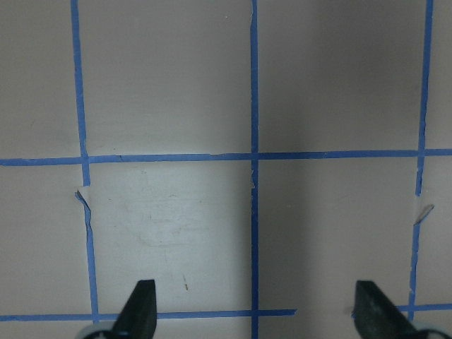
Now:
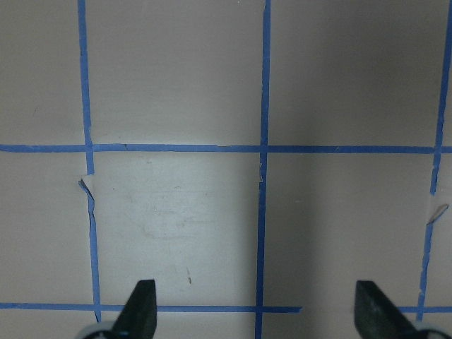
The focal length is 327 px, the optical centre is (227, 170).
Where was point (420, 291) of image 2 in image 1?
[410, 290]
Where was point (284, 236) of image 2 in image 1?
[277, 241]
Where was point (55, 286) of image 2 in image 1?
[53, 297]
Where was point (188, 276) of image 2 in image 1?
[185, 283]
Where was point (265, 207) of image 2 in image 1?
[257, 213]
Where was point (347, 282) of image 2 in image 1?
[340, 284]
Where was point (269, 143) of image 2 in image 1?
[259, 151]
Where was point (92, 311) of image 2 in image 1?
[91, 321]
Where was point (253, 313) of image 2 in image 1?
[249, 317]
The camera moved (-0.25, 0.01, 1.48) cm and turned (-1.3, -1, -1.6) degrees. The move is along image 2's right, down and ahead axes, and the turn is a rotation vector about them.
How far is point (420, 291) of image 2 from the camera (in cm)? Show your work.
In image 1: (410, 290)
Lens distortion: small
Without the rotation = (410, 290) rotated by (1.3, 1, 1.6) degrees = (413, 288)
Shift in x = 413 - 420 = -7 px, too small to triangulate
Depth by eye ≈ 48.5 cm
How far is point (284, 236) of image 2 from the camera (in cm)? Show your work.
In image 1: (277, 241)
Lens distortion: small
Without the rotation = (277, 241) rotated by (1.3, 1, 1.6) degrees = (281, 235)
Shift in x = 281 - 284 = -3 px, too small to triangulate
Depth by eye ≈ 47.3 cm
